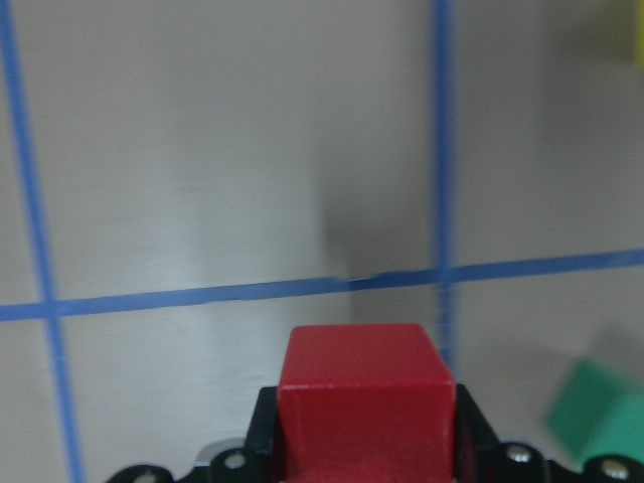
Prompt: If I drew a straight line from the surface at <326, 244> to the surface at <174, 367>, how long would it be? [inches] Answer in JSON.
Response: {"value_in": 5.1}

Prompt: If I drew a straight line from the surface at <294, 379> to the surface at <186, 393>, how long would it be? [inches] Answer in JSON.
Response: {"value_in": 7.9}

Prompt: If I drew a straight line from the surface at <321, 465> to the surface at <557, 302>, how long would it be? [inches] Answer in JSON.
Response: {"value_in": 8.8}

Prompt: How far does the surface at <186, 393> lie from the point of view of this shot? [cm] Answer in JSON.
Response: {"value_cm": 30.8}

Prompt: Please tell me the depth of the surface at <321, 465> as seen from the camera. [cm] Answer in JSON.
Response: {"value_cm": 13.4}

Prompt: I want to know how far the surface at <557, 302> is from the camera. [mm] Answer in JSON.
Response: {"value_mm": 299}

